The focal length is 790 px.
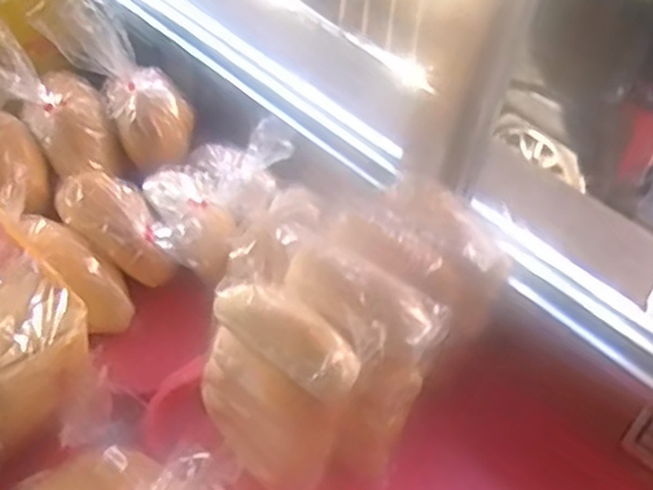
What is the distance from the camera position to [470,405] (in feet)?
2.316

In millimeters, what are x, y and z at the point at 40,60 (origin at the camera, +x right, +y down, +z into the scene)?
(-353, -227, 943)

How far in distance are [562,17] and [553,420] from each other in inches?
44.38

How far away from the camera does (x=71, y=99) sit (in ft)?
2.658

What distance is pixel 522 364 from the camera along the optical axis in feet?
2.277

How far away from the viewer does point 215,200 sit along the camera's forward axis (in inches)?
30.41

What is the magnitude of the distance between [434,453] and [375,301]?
186 millimetres

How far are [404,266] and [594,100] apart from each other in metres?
1.221

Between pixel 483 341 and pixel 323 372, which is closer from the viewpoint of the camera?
pixel 323 372

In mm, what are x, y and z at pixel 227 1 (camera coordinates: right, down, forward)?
(-153, -376, 1191)

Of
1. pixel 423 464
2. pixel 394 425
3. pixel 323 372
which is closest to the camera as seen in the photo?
pixel 323 372

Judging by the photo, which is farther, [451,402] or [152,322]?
[152,322]

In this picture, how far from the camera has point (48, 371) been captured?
1.954 ft

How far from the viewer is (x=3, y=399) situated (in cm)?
57.8

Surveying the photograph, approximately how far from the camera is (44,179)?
808mm

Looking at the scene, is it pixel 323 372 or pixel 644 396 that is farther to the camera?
pixel 644 396

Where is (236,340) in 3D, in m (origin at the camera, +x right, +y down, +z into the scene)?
(-0.071, 0.074, 0.623)

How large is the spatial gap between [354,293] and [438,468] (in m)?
0.205

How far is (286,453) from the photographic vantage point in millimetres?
631

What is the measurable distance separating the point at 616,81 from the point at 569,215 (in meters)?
0.950

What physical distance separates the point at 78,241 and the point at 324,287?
0.267 m

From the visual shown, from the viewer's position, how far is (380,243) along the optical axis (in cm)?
66.4

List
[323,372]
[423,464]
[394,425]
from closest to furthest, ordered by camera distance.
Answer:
1. [323,372]
2. [394,425]
3. [423,464]
